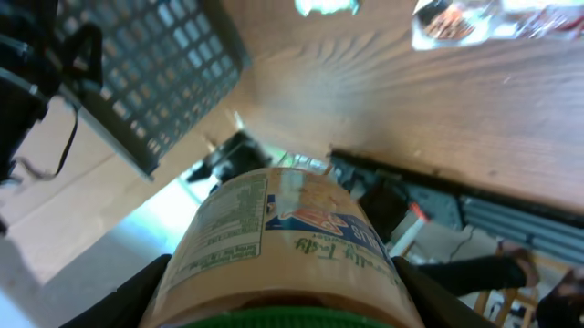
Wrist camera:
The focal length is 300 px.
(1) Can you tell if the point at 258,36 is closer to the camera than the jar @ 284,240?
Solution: no
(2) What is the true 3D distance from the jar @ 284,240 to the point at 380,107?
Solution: 35.1 cm
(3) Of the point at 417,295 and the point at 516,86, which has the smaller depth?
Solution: the point at 417,295
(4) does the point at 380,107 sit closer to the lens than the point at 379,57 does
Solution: no
